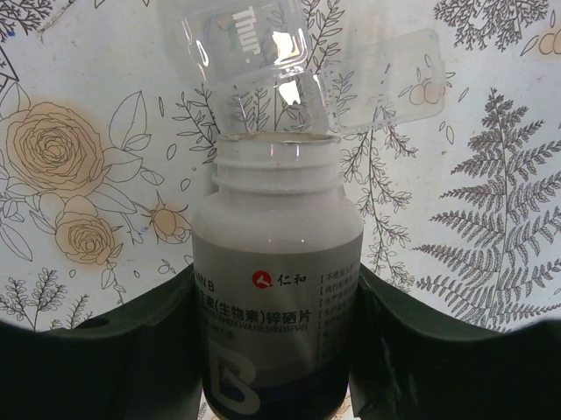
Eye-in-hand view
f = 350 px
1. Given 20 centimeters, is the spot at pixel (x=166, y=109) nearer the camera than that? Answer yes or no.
Yes
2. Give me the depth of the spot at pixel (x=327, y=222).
Close to 8.8 centimeters.
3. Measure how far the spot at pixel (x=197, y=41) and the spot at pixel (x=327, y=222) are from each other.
Roughly 9.4 centimeters.
